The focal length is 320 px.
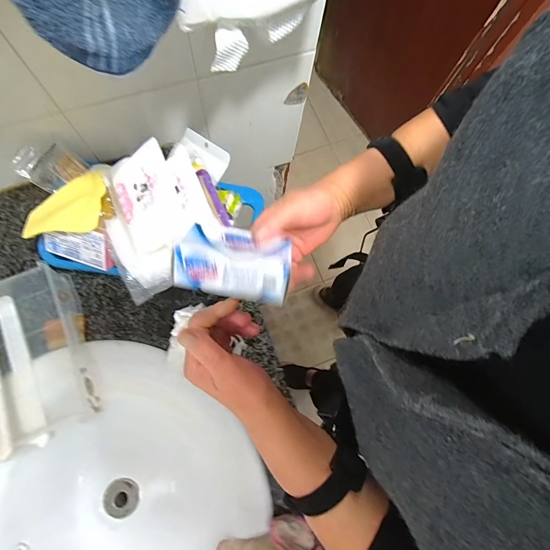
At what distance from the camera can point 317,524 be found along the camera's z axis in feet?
0.923

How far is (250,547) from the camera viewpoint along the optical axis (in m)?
0.419

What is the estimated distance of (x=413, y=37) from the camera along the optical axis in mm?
1194

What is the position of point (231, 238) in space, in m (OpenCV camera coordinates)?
(-0.041, -0.035, 0.301)

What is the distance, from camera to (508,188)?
171 mm

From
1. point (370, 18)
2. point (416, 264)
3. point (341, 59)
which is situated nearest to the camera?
point (416, 264)

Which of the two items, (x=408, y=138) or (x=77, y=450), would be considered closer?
(x=408, y=138)

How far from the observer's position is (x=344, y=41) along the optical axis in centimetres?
129.0

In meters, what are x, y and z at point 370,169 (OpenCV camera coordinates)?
(0.099, -0.109, 0.329)

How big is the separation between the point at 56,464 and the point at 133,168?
47.0cm

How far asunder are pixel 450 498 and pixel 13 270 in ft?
2.076

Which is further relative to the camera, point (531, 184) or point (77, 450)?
point (77, 450)

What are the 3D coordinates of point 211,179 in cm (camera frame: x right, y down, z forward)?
(-9.1, -13.8, 45.9)

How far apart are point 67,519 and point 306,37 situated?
2.740 ft

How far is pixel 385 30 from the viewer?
1202 millimetres

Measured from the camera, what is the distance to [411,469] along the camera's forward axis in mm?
211

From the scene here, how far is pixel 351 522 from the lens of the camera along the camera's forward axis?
0.278m

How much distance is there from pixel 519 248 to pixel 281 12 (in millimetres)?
344

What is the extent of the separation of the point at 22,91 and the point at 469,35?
1.392 m

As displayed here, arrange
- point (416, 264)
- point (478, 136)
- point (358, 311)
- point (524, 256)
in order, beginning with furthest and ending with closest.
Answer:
point (358, 311), point (416, 264), point (478, 136), point (524, 256)

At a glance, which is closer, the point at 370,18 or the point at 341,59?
the point at 370,18

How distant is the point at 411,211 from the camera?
9.97 inches

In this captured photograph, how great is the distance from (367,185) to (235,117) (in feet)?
1.232
